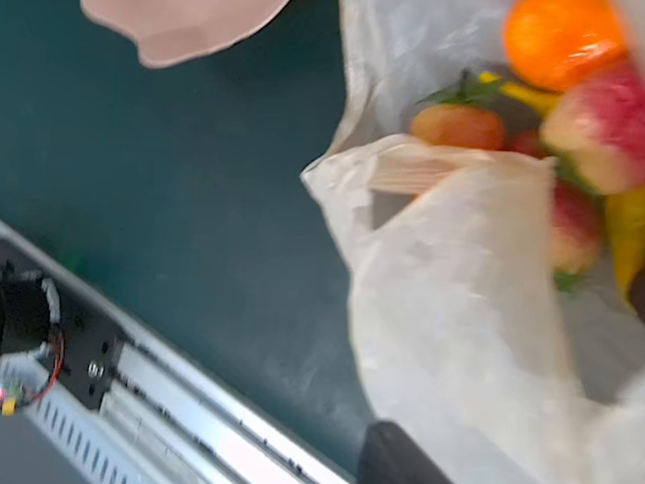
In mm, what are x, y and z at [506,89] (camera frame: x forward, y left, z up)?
(380, -97, 81)

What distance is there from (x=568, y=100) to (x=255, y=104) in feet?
0.70

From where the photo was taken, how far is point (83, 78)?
0.54m

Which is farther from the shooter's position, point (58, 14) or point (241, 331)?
point (58, 14)

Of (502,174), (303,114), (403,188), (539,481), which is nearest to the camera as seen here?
(539,481)

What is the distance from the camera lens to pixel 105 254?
0.52 meters

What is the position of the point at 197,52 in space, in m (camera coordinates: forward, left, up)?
(0.436, 0.087, 0.127)

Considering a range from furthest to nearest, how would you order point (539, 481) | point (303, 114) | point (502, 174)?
1. point (303, 114)
2. point (502, 174)
3. point (539, 481)

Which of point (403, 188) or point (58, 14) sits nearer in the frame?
point (403, 188)

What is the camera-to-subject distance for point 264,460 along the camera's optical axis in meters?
0.46

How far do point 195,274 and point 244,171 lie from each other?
8.3 cm

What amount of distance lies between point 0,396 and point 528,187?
1.561 feet

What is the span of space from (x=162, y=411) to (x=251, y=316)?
0.11 m

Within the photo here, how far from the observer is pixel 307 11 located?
45.0 centimetres

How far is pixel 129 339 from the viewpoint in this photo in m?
0.51

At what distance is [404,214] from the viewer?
245 millimetres

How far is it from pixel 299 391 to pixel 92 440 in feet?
0.63

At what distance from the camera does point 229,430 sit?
18.40 inches

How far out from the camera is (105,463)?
511mm

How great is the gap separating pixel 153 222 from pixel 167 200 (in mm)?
22

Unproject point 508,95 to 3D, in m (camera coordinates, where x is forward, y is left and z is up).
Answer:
(0.382, -0.098, 0.078)

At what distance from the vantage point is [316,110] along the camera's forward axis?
446 millimetres
